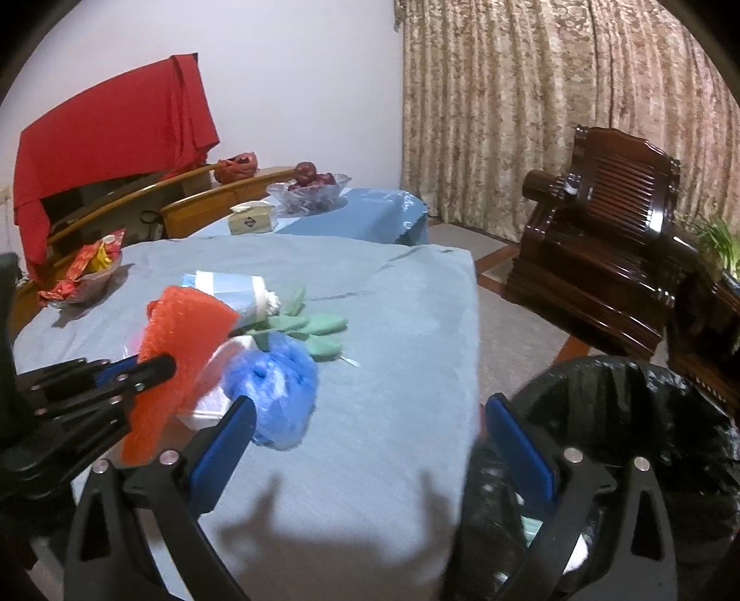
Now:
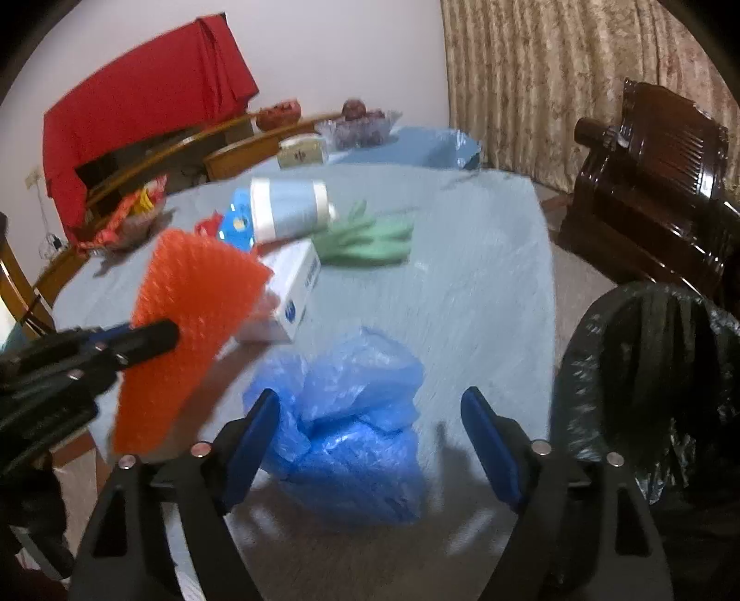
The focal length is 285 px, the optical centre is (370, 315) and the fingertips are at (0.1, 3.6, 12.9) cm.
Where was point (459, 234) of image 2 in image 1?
[391, 324]
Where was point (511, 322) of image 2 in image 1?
[429, 421]
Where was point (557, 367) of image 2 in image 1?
[470, 462]
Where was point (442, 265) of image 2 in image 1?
[372, 358]
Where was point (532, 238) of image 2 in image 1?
[461, 327]
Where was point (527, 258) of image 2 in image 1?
[453, 349]
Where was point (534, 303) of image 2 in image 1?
[453, 400]
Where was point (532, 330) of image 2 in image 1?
[448, 430]
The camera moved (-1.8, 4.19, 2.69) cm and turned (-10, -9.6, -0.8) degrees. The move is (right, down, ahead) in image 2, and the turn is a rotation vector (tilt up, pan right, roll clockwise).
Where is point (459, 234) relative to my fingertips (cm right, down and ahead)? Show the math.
Same point in image 1: (391, 324)
Lens distortion: too large to triangulate
Estimated depth ≈ 29.3 cm
Right of the camera ≈ 9.8 cm
Down from the camera ≈ -8.8 cm
Offset = (right, down, depth) - fingertips = (9.8, -8.8, 29.3) - (0.1, 3.6, 12.9) = (9.7, -12.4, 16.4) cm
Would the fingertips close on that exact spot? no
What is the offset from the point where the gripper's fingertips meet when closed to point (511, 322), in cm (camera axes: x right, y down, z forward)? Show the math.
Same point in image 1: (429, 421)
Lens distortion: too large to triangulate
Estimated depth ≈ 18.3 cm
Right of the camera ≈ 9.9 cm
Down from the camera ≈ 0.6 cm
Offset = (right, down, depth) - fingertips = (9.9, 0.6, 18.3) - (0.1, 3.6, 12.9) = (9.8, -3.0, 5.4) cm
Would the fingertips close on that exact spot? no
